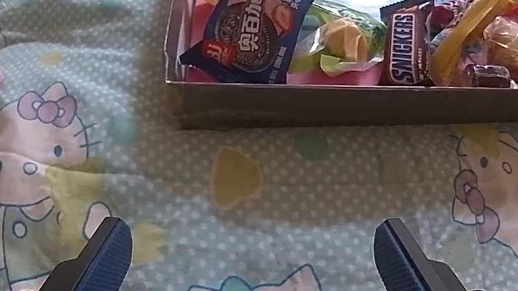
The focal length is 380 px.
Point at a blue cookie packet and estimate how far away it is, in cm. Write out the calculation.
Location: (252, 35)
Opposite edges: (209, 15), (295, 45)
Apparent span = √((295 − 209)² + (45 − 15)²) = 91 px
True span ≈ 5.2 cm
Distance from the camera = focal length × true span / apparent span = 380 × 5.2 / 91 = 21.7 cm
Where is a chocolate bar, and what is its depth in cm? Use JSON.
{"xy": [407, 51], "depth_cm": 21.9}
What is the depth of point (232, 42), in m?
0.211
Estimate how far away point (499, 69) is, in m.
0.213
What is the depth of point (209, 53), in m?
0.215
